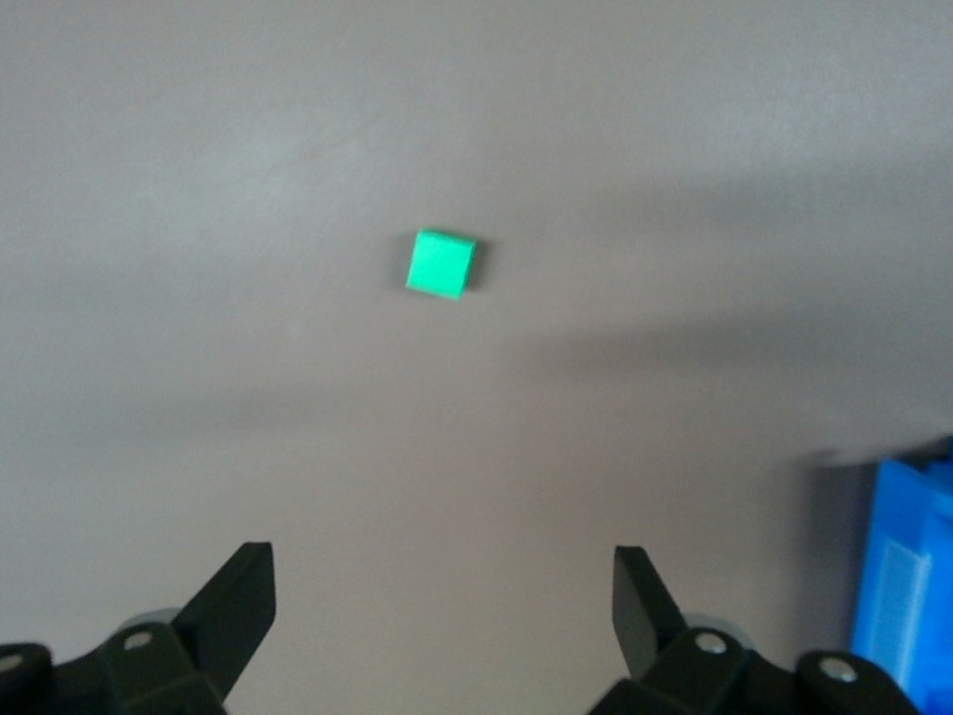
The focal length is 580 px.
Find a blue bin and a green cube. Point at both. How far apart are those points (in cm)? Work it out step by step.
Blue bin: pixel (904, 604), depth ≈ 35.8 cm
Green cube: pixel (441, 259), depth ≈ 37.0 cm
Difference across the image ≈ 36.3 cm
Depth difference = 37.0 − 35.8 = 1.2 cm
Straight-line distance = √(difference across the image² + depth difference²) = √(36.3² + 1.2²) = 36.3 cm
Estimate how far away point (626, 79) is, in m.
0.354
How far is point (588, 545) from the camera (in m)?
0.443
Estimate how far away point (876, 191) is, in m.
0.359
